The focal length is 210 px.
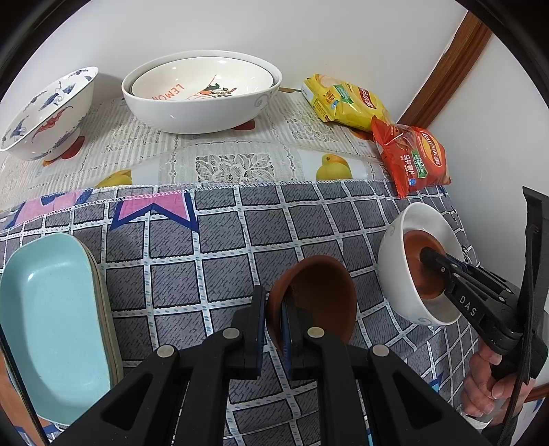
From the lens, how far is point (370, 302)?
0.584ft

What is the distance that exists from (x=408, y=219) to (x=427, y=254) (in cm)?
4.0

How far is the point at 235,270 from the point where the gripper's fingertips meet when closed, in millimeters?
43

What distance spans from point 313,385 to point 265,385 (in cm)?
3.5

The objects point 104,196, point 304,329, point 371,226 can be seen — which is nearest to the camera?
point 304,329

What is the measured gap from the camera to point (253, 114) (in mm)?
197

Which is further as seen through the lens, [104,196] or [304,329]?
[104,196]

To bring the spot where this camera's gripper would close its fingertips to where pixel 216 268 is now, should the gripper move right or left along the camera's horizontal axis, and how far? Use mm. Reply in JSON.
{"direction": "left", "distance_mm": 42}

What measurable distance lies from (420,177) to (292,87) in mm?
284

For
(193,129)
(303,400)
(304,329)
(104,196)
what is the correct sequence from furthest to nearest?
(193,129)
(104,196)
(303,400)
(304,329)

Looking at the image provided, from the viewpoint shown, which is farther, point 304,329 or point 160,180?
point 160,180

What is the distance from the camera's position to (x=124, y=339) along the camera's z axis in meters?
0.116

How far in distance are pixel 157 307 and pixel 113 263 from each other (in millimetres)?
53

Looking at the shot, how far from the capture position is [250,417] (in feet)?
0.337

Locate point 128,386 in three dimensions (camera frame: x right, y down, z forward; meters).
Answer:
(-0.044, 0.046, 0.042)

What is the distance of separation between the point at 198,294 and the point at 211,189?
95 millimetres

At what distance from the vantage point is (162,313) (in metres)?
0.133

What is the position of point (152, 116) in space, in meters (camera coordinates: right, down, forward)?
(-0.113, -0.116, 0.154)

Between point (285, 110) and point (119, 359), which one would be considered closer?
point (119, 359)

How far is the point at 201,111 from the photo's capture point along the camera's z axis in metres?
0.158

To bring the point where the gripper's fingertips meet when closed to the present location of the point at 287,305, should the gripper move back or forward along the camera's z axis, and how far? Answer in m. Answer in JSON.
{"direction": "back", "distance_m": 0.037}

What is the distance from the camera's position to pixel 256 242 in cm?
17.4

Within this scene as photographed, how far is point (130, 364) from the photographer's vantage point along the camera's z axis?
0.360 ft

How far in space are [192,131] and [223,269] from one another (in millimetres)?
144

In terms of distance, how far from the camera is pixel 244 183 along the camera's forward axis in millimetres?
197

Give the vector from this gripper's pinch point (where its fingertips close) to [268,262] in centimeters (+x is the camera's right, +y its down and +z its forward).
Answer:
(-0.2, -1.5, 4.0)

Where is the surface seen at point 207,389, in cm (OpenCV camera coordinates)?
(-1.8, 4.3, 4.7)
